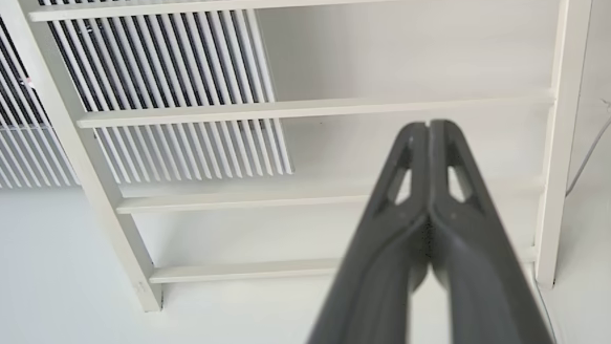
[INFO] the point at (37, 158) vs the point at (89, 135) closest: the point at (89, 135)
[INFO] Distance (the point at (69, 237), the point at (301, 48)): 67.2 cm
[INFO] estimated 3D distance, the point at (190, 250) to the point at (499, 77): 75.2 cm
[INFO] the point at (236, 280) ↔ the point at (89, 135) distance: 43.0 cm
